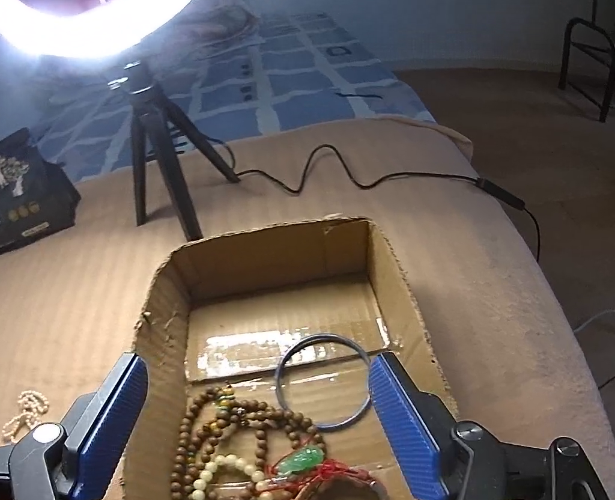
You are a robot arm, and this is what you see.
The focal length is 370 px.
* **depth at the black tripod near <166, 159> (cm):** 31.7
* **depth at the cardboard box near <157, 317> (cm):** 24.6
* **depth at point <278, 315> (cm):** 28.9
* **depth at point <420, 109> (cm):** 55.0
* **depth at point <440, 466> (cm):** 6.7
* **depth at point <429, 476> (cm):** 6.8
